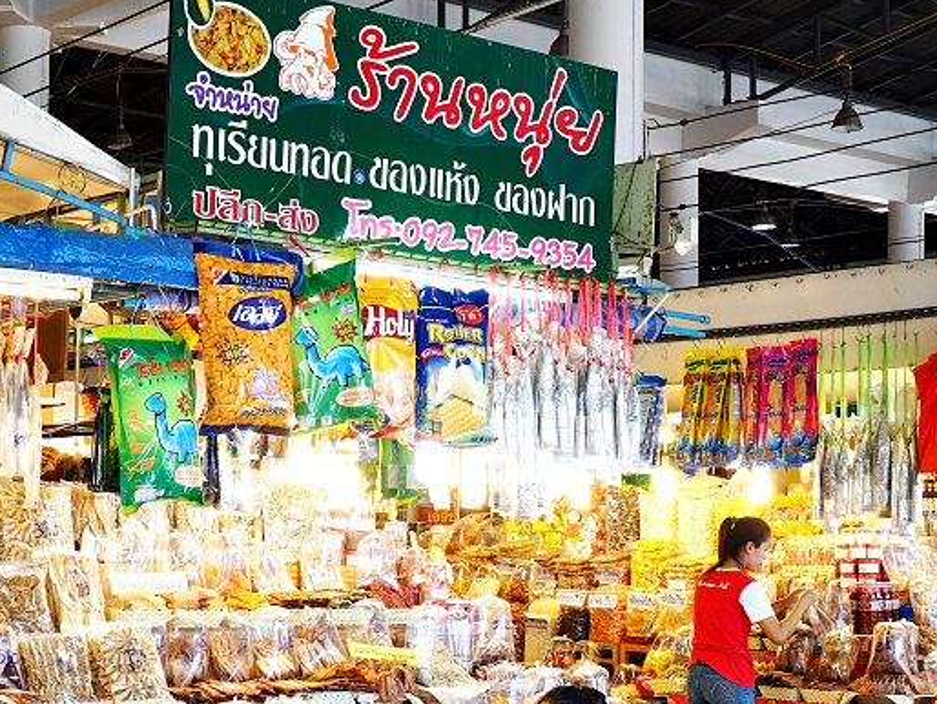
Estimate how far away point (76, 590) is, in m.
6.848
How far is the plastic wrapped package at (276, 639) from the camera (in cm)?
699.2
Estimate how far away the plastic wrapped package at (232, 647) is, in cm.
683.2
